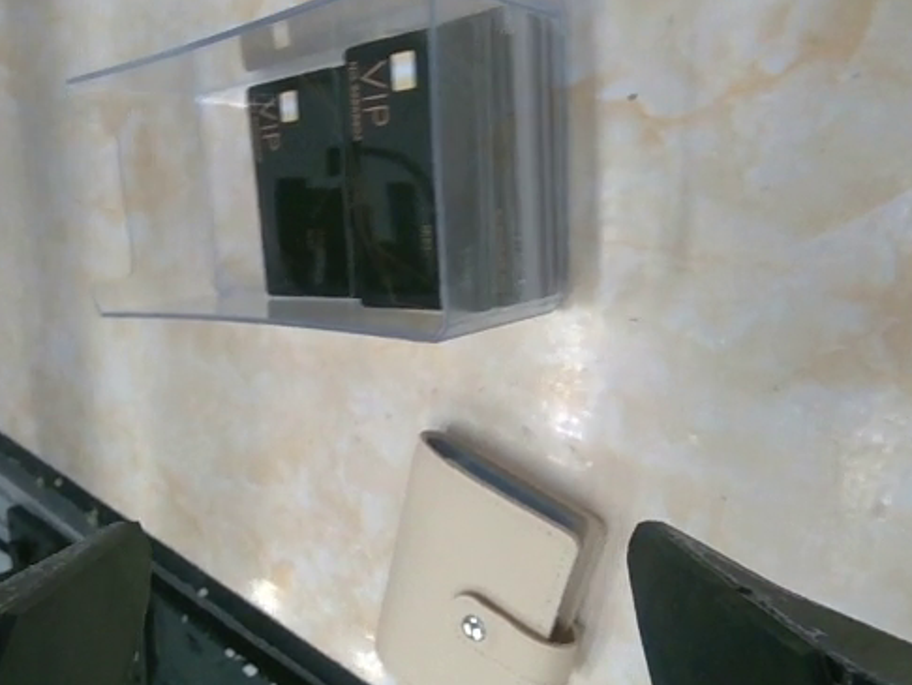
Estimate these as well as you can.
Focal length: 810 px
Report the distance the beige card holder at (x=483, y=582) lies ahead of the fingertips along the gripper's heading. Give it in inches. about 2.5 in
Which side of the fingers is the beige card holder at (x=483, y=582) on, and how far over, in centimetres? right by 3.0 cm
